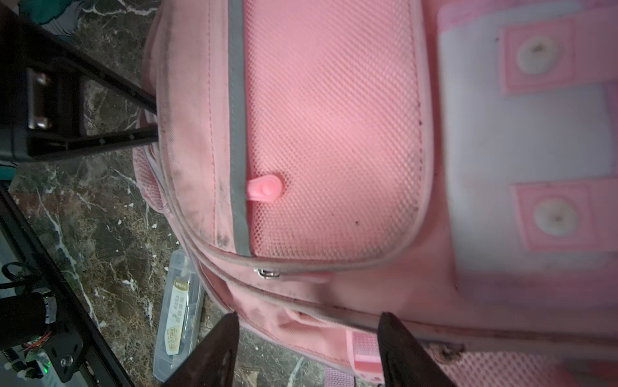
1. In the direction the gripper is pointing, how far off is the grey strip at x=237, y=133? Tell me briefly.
Close to 64 mm.
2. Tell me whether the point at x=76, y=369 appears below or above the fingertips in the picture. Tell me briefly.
The point at x=76, y=369 appears below the fingertips in the picture.
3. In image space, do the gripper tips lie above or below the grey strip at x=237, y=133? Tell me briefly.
The gripper tips appear below the grey strip at x=237, y=133 in the picture.
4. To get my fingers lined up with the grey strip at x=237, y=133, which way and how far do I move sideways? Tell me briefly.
It's 37 mm left.
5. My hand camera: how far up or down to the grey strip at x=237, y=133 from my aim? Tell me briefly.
64 mm up in the tool frame.
